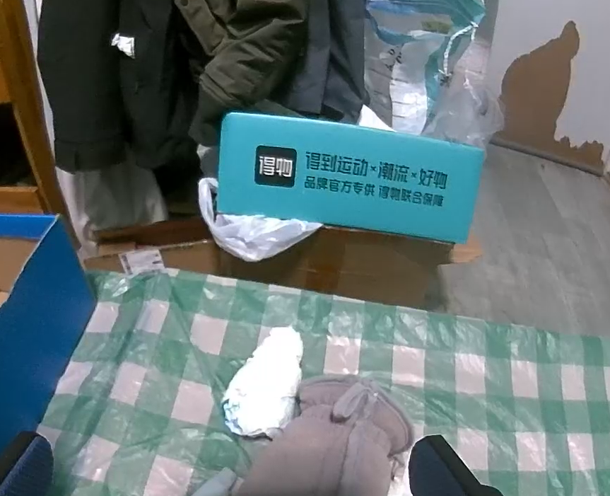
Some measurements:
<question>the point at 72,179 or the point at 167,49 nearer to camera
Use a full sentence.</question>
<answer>In this photo, of the point at 72,179 and the point at 167,49, the one closer to the camera is the point at 167,49.</answer>
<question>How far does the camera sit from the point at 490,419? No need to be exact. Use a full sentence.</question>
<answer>The estimated depth of the point at 490,419 from the camera is 34 centimeters.</answer>
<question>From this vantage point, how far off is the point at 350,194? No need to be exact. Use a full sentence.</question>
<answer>The estimated depth of the point at 350,194 from the camera is 57 centimeters.</answer>
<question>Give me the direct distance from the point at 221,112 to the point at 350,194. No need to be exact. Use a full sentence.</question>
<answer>A string stretched from the point at 221,112 to the point at 350,194 would measure 19 centimeters.</answer>
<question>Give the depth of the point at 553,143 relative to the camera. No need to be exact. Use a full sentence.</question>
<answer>The estimated depth of the point at 553,143 from the camera is 156 centimeters.</answer>
